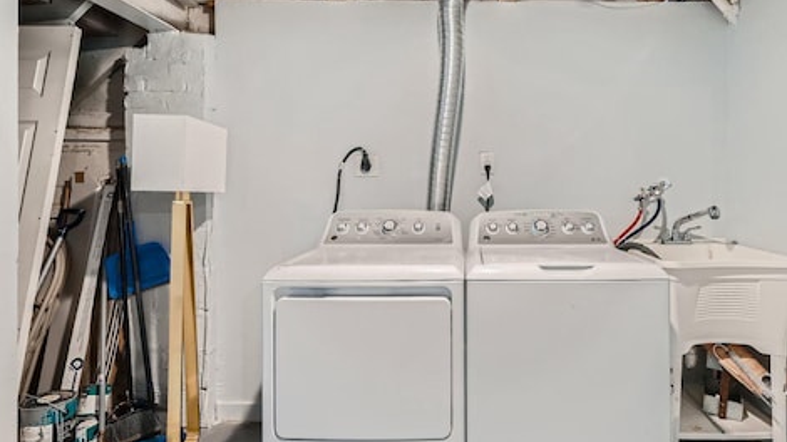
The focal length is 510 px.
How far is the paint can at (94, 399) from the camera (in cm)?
226.5
